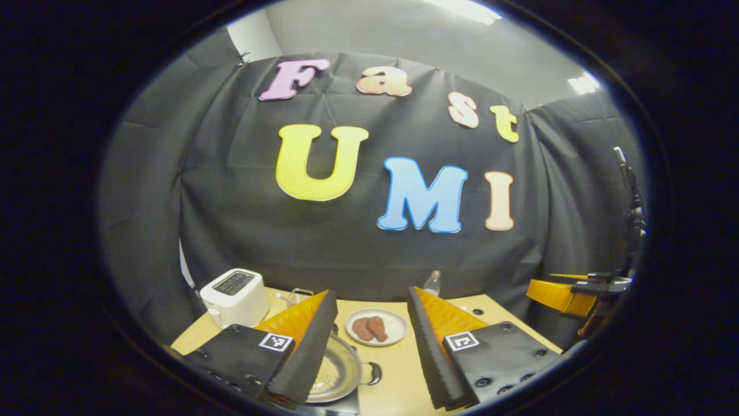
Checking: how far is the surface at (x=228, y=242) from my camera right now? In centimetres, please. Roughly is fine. 62cm.
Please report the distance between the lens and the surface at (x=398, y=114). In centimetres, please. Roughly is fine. 69cm.
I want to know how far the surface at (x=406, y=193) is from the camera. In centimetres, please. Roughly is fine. 67cm.
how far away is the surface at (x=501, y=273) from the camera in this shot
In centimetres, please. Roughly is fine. 69cm.
